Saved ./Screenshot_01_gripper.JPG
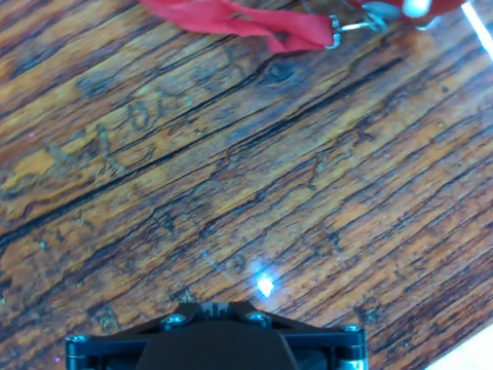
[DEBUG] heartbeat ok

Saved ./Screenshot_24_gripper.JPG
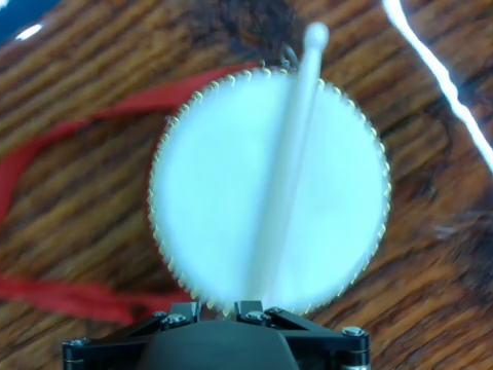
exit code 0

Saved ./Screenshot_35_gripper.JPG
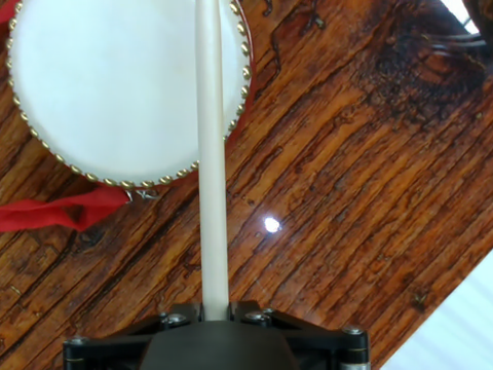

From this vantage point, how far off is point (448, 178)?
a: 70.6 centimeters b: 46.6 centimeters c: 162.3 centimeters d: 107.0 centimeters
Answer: b
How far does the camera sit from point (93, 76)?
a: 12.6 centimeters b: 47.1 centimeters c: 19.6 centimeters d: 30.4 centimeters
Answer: d
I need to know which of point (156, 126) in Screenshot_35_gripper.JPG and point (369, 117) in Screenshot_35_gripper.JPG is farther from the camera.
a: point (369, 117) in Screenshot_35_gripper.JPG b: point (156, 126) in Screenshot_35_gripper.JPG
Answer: a
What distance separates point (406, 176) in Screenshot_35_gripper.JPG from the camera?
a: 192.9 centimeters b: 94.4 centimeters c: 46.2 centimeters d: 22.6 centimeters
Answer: c
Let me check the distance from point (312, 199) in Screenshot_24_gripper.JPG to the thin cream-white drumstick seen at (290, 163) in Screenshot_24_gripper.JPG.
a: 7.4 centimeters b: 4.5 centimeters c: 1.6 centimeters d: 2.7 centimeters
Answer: d
